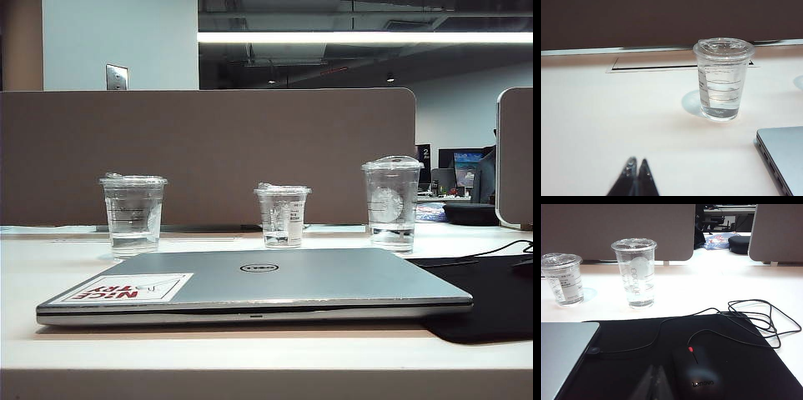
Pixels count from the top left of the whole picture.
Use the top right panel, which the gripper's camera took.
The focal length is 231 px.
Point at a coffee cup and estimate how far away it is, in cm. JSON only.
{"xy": [723, 79], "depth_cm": 35.9}
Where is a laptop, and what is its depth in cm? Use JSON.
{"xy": [794, 156], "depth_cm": 29.1}
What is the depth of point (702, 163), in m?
0.320
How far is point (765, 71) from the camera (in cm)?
57.2
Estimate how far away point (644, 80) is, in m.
0.575
